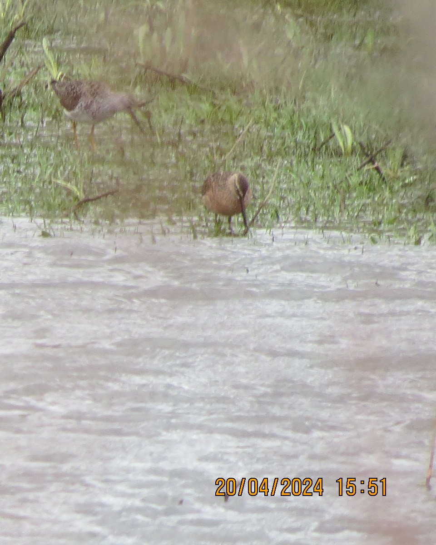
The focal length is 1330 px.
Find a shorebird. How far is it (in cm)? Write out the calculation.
Location: (93, 103)
Edges: (54, 91), (149, 116)
Apparent size = sqrt((149 - 54)^2 + (116 - 91)^2) = 98 px
Real size: about 18.0 cm
Distance from the camera = focal length * real size / apparent size = 1330 * 18.0 / 98 = 244.3 cm
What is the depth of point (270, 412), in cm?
137.4
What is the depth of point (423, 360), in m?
1.535
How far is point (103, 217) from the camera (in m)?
2.117
